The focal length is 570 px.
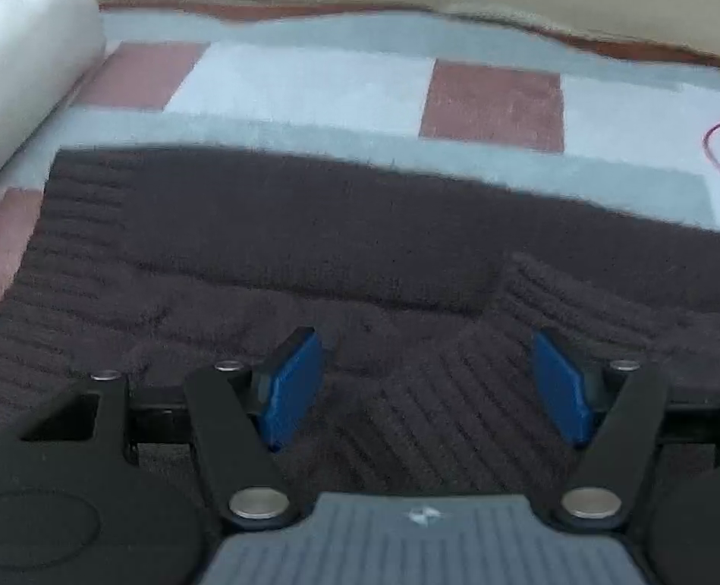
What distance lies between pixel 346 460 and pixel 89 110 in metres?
0.230

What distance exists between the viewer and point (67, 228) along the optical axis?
0.650ft

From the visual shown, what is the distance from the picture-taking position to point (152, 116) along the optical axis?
259 mm

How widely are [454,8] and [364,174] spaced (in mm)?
169

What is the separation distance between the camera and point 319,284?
18.1 cm

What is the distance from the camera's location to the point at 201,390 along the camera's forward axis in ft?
0.321

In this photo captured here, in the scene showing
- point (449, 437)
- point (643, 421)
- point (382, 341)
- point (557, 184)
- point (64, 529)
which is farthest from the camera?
point (557, 184)

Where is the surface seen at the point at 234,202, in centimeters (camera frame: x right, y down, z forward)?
(-4.5, -3.1, 19.7)

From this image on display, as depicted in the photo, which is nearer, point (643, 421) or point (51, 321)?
point (643, 421)

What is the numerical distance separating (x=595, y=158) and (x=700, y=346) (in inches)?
4.50

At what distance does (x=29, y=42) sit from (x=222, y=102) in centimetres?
10.9

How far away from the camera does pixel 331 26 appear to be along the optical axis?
29.6 centimetres

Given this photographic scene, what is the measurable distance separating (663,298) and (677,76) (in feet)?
0.593

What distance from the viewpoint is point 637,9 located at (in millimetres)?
264

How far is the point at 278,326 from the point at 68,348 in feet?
0.242

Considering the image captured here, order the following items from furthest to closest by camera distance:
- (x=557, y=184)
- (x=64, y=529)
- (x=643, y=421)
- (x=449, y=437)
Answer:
(x=557, y=184) → (x=449, y=437) → (x=643, y=421) → (x=64, y=529)

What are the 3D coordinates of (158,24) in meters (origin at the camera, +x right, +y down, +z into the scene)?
(-0.130, -0.161, 0.310)

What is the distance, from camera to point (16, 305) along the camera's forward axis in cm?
18.3

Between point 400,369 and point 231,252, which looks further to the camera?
point 231,252

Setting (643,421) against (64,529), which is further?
(643,421)

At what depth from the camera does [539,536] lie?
0.188 feet

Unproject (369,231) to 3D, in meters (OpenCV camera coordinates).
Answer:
(0.003, -0.020, 0.184)

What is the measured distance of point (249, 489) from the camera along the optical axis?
6.9cm
